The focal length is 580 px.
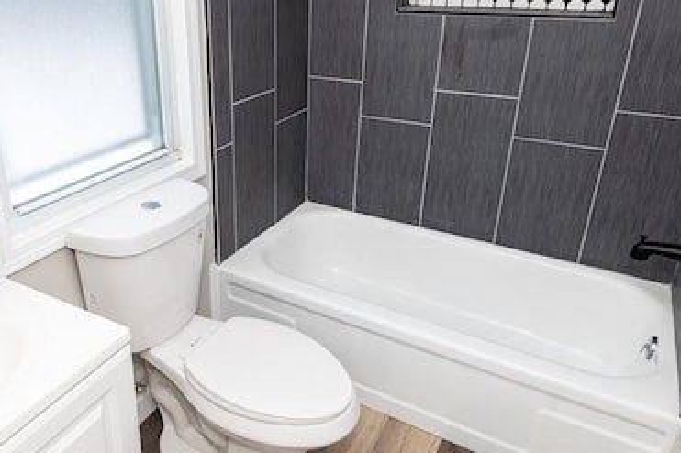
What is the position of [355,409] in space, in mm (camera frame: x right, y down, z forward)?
(29, 473, 1540)

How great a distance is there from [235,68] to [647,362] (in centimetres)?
160

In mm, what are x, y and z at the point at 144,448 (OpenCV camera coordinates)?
(-646, 726, 1838)

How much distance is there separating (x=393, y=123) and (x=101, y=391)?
162 cm

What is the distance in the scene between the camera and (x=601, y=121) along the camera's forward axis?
6.62 feet

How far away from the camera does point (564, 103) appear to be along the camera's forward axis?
2043 millimetres

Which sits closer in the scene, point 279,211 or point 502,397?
point 502,397

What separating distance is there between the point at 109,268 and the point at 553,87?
1547mm

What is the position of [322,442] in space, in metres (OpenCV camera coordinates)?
(-0.05, 0.53, 1.45)

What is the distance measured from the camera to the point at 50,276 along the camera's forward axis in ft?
4.48

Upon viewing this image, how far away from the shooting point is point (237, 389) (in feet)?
4.85

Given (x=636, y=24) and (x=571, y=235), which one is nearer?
(x=636, y=24)

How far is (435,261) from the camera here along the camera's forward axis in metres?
2.44

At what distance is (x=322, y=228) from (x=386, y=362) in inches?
30.2

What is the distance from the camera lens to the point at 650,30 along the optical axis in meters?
1.86

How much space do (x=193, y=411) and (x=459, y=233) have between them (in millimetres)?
1249

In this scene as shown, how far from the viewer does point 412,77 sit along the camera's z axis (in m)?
2.21

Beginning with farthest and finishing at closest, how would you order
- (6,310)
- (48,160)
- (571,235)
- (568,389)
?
1. (571,235)
2. (568,389)
3. (48,160)
4. (6,310)

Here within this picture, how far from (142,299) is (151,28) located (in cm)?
79

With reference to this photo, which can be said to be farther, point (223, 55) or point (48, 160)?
point (223, 55)

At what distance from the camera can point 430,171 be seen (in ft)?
7.68

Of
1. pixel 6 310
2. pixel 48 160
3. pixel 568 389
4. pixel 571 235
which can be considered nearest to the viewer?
pixel 6 310

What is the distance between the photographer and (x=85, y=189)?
1467 mm
